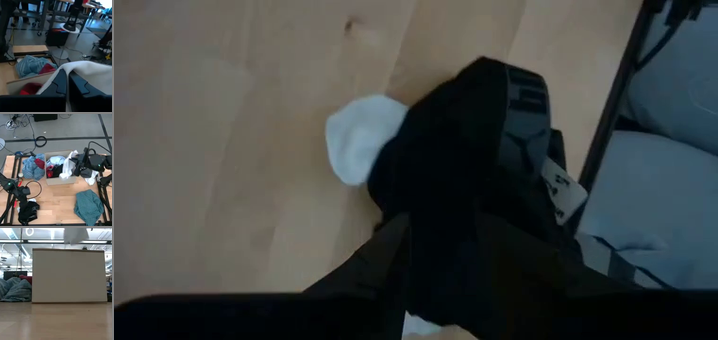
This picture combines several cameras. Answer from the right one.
**Question:** I need to point straight at the black garment at <473, 162>. How much left/right, how much up/down?
(A) 0.022 metres right, 0.000 metres up
(B) 0.022 metres left, 0.000 metres up
**Answer:** A

**Question:** What is the projected distance from the fingertips to the black garment at <473, 162> along the approach direction?
(A) 0.075 metres
(B) 0.109 metres
**Answer:** A

